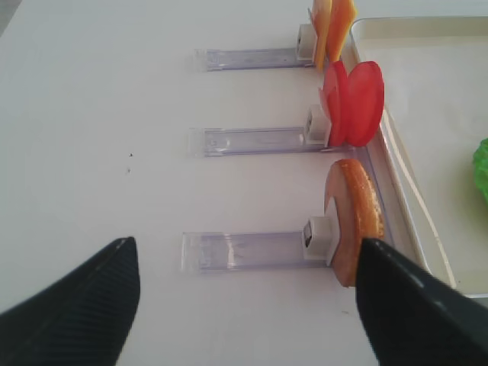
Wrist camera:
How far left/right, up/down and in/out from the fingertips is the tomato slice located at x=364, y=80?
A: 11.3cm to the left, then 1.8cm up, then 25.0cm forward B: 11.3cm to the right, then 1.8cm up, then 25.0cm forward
B: 11.3cm to the right, then 1.8cm up, then 25.0cm forward
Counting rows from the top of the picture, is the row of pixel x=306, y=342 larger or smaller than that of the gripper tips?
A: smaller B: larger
B: larger
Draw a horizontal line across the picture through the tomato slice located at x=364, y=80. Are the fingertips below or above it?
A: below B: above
A: below
